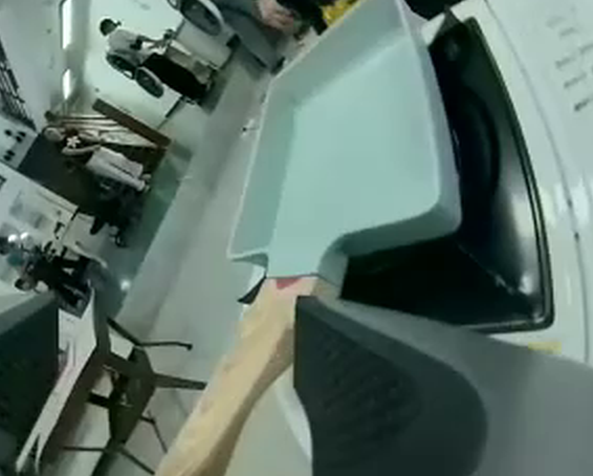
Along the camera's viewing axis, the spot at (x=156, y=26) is 3.104m out.
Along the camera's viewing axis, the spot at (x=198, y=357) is 1.728m out.
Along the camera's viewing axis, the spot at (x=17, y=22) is 2.036m out.
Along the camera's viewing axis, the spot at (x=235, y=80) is 2.772m out.
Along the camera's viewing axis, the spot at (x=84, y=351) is 1.043m out.
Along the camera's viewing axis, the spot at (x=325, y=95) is 0.275m out.
